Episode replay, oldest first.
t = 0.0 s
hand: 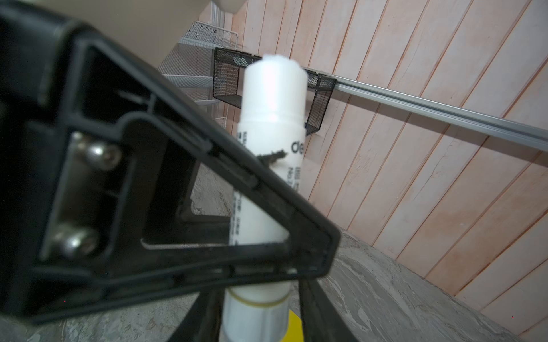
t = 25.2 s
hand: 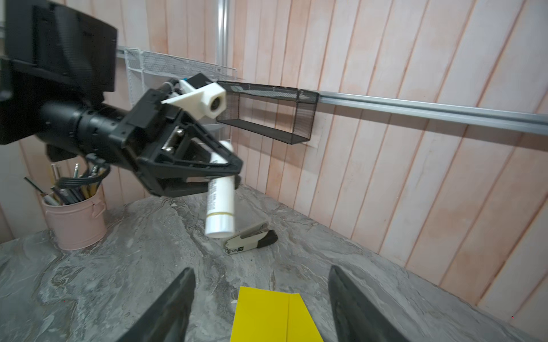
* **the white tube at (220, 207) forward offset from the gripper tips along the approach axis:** 7.6 centimetres
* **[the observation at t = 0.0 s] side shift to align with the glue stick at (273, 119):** 0.5 centimetres right
